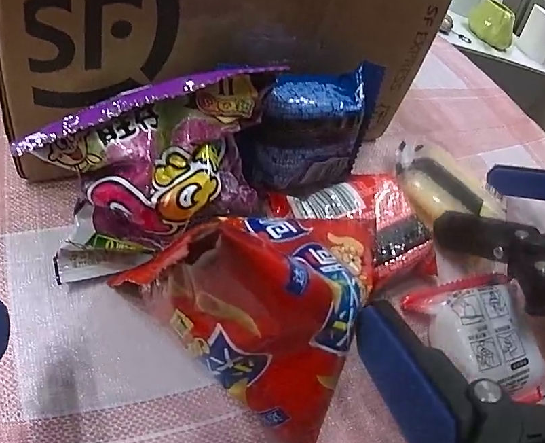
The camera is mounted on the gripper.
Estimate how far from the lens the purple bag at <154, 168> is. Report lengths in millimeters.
About 170 mm.
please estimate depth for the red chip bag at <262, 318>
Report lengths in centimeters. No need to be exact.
About 16 cm.
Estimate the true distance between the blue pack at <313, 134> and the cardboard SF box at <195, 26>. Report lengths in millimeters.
About 84 mm.
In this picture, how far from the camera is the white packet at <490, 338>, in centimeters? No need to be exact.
About 22 cm.
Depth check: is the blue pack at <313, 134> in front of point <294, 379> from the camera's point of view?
No.
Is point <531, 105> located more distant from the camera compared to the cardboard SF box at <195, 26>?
Yes.
